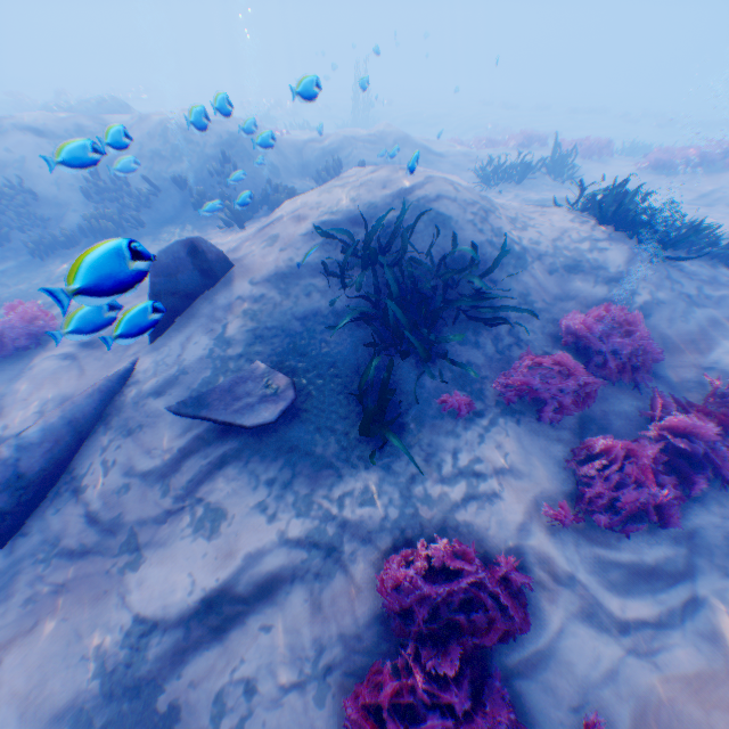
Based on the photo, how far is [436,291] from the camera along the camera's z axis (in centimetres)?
547

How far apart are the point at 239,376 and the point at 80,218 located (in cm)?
1032

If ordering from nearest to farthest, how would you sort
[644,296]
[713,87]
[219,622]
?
1. [219,622]
2. [644,296]
3. [713,87]

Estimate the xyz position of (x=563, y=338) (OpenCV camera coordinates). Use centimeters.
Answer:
(296, -38, 543)

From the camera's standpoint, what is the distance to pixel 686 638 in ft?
10.8

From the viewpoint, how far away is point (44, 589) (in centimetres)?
397

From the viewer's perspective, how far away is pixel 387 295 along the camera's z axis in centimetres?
500

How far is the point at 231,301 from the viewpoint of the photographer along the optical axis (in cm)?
582

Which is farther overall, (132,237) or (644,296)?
(132,237)

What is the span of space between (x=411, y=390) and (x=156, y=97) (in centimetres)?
5094

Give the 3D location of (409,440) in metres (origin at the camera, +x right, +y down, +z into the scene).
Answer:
(0.55, 0.92, 4.43)

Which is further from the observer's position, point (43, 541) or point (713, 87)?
point (713, 87)

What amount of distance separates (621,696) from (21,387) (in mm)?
8630

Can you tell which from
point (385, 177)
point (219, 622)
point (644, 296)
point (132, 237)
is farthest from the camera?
point (132, 237)

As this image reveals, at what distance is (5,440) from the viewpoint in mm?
5332

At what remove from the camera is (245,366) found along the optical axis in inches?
201

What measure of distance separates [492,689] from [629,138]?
123 feet

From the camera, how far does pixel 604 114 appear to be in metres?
36.3

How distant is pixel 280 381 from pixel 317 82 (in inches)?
200

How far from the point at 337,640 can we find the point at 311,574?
24.1 inches

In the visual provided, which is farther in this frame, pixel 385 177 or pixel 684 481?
pixel 385 177

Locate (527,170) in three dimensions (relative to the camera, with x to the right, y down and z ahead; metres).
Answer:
(5.68, -6.75, 12.67)

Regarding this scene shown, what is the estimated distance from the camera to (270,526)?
156 inches
